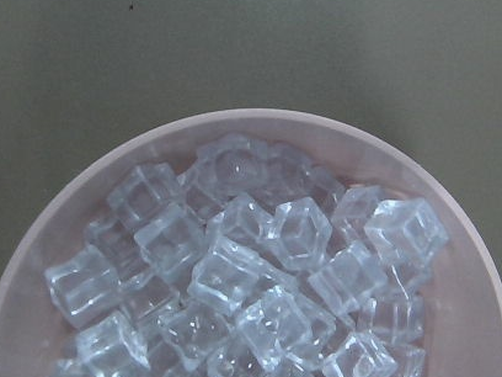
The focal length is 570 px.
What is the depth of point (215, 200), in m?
0.25
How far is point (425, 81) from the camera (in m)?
0.32
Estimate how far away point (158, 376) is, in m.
0.25
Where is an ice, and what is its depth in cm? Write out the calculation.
Pixel: (84, 282)
Edge pixels: (54, 304), (114, 268)
Apparent size = √((114 - 54)² + (304 - 268)²) = 70 px
Real size ≈ 2.8 cm
Depth = focal length × real size / apparent size = 570 × 2.8 / 70 = 22.8 cm
